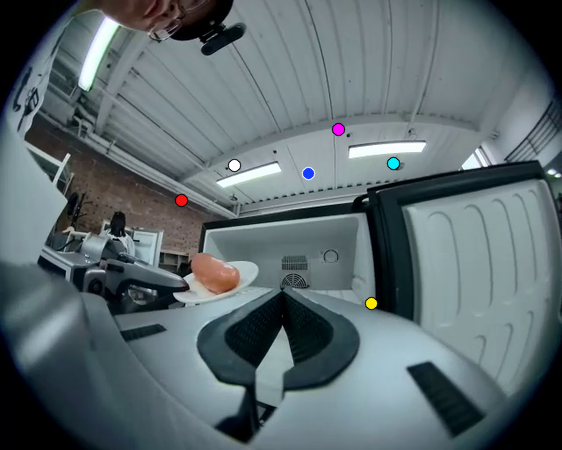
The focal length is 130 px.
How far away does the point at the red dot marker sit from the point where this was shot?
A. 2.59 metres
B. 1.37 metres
A
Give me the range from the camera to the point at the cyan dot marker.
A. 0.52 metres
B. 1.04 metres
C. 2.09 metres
C
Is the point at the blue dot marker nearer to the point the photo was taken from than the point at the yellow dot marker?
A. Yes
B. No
B
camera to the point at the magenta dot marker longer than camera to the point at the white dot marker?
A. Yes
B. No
B
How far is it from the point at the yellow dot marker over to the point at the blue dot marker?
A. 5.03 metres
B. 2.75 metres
B
